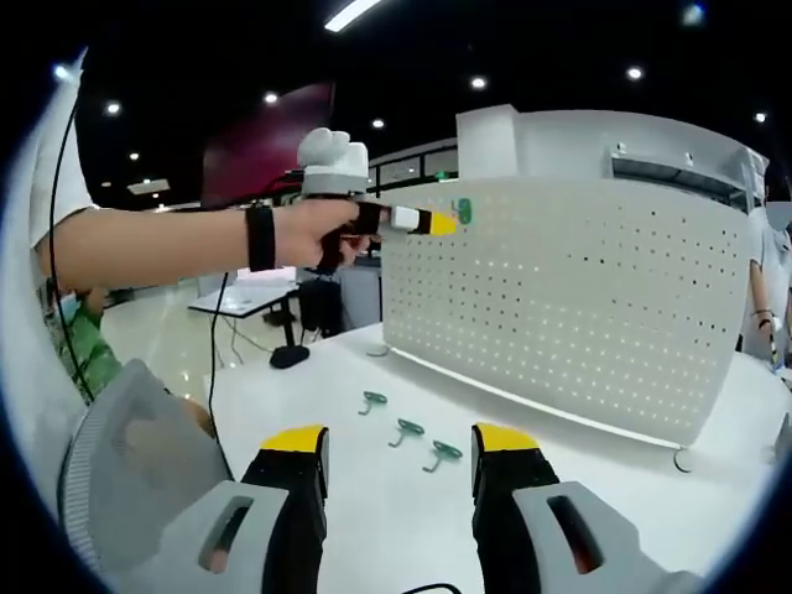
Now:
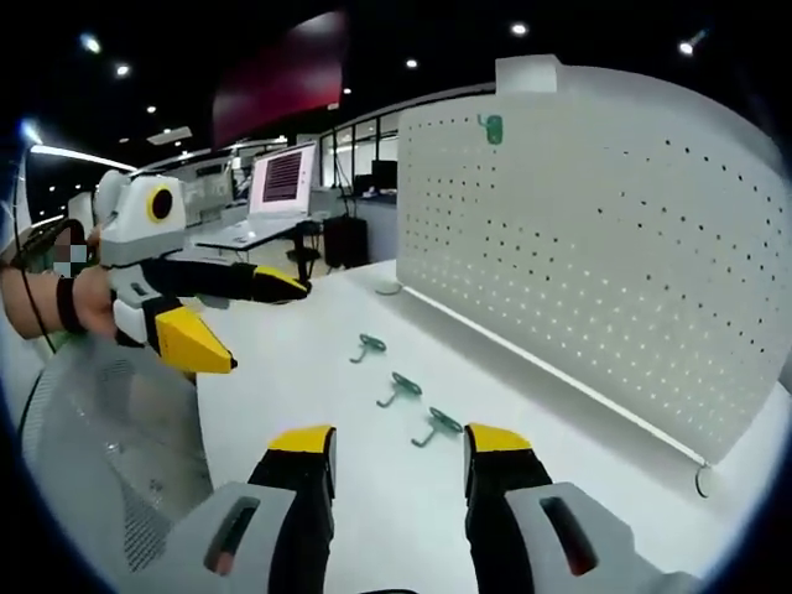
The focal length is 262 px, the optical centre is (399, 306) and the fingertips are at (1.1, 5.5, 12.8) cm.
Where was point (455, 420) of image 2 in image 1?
[455, 447]
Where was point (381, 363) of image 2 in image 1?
[385, 412]
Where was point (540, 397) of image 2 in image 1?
[525, 426]
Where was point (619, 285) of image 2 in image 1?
[587, 330]
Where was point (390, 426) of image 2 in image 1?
[400, 461]
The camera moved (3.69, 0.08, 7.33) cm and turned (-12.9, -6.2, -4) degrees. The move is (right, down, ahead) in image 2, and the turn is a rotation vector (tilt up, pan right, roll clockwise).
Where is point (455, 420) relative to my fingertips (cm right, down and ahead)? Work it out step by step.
Match in image 1: (455, 447)
Lens distortion: too large to triangulate
Depth ~ 26.2 cm
Right of the camera ~ 6.0 cm
Down from the camera ~ 12.4 cm
From the fingertips = (right, down, depth) - fingertips = (6.0, 12.4, 26.2) - (1.1, 5.5, 12.8) = (4.9, 6.9, 13.4) cm
Between the fingers? no
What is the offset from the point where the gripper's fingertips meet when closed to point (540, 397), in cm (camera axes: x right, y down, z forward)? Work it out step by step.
Match in image 1: (525, 426)
Lens distortion: too large to triangulate
Depth ~ 28.2 cm
Right of the camera ~ 17.7 cm
Down from the camera ~ 11.6 cm
From the fingertips = (right, down, depth) - fingertips = (17.7, 11.6, 28.2) - (1.1, 5.5, 12.8) = (16.6, 6.1, 15.4) cm
Between the fingers? no
